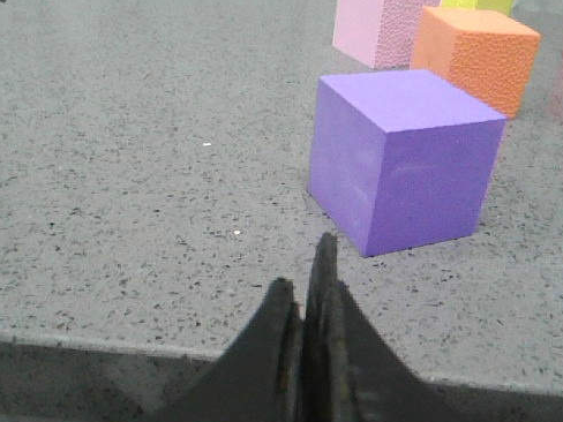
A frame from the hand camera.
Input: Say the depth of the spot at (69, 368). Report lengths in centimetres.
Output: The depth is 19.2 cm.
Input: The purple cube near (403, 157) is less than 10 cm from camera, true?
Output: Nope.
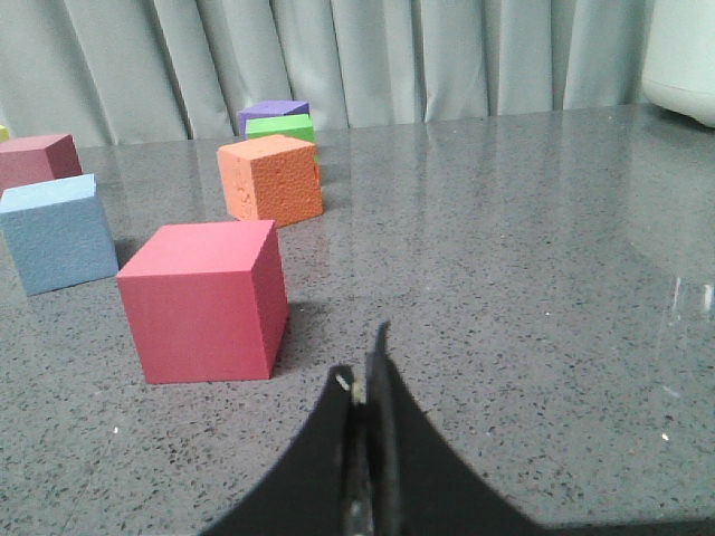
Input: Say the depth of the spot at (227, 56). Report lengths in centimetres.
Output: The depth is 73.1 cm.
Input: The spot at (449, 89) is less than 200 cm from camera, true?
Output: Yep.
